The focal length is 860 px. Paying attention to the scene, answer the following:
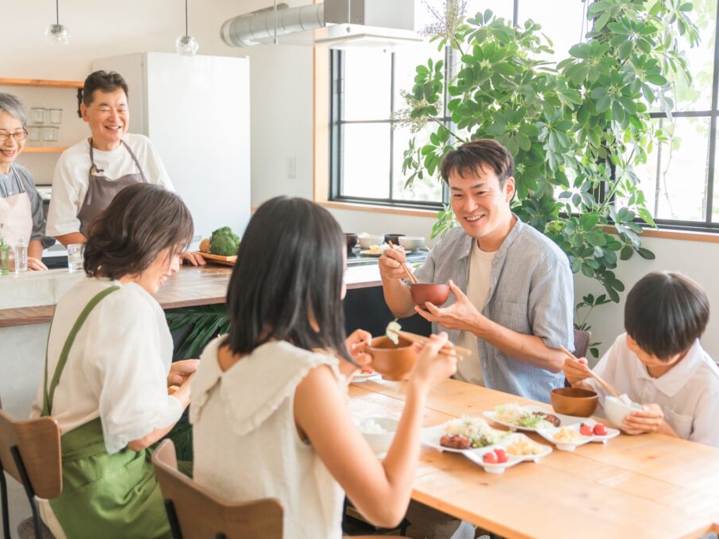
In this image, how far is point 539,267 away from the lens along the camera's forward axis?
248cm

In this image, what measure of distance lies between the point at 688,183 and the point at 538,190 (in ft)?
2.42

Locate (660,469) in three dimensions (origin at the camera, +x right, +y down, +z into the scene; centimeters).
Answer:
(57, 38, 164)

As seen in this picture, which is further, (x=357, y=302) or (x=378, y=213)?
(x=378, y=213)

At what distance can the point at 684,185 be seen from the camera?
12.6 ft

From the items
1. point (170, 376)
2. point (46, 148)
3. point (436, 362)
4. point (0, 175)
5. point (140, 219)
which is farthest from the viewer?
point (46, 148)

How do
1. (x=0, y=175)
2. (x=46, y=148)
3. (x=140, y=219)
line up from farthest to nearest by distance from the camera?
1. (x=46, y=148)
2. (x=0, y=175)
3. (x=140, y=219)

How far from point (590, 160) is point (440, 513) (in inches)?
77.2

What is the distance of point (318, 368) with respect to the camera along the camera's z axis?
1320 millimetres

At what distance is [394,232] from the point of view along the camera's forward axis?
5.24 metres

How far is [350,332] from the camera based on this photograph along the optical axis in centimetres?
356

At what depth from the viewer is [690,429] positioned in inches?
77.6

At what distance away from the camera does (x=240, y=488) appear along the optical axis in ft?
4.52

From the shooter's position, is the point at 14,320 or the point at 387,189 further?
the point at 387,189

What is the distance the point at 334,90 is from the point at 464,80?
2.30m

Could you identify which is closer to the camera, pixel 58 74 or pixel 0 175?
pixel 0 175

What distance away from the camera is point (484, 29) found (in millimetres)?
3687

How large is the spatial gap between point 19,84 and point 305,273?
4645mm

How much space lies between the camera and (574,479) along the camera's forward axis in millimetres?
1578

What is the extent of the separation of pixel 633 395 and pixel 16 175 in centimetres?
249

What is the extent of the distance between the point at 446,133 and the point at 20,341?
2164 millimetres

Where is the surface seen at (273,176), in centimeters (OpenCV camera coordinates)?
(-63, -68, 627)

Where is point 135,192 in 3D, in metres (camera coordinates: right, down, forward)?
(-0.48, -0.16, 1.83)
